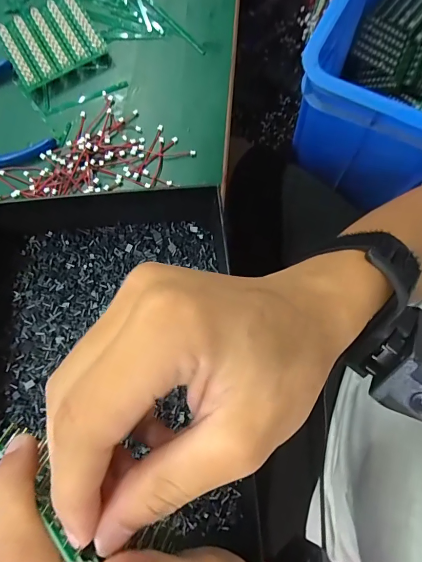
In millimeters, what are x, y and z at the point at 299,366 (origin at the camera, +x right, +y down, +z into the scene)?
(30, 29, 124)

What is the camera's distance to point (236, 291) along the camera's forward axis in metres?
0.125

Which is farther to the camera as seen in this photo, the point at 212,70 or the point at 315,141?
the point at 315,141

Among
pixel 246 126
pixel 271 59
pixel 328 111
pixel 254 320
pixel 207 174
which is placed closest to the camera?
pixel 254 320

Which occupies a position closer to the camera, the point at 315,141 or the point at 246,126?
the point at 315,141

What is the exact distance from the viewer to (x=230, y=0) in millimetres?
359

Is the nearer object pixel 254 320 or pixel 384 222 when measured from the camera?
pixel 254 320

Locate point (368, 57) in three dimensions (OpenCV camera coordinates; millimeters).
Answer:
(256, -364, 577)

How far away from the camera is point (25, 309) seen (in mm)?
265

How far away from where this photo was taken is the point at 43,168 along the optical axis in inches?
12.88

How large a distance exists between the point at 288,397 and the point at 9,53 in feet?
1.342

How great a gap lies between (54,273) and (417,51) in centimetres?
69.1

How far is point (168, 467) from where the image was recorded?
0.116 meters

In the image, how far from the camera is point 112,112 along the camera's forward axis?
34.3cm

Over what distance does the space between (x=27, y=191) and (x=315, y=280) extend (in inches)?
11.12

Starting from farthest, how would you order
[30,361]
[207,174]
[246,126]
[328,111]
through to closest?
1. [246,126]
2. [328,111]
3. [207,174]
4. [30,361]

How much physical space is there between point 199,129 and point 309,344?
0.898 feet

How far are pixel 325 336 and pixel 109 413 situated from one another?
0.270ft

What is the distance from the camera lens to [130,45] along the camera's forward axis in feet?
1.187

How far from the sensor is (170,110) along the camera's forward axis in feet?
1.115

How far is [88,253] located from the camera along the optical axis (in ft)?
0.898

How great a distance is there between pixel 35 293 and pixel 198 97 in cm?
23.2

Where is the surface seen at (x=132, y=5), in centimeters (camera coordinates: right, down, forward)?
(-7.9, -28.1, 36.1)
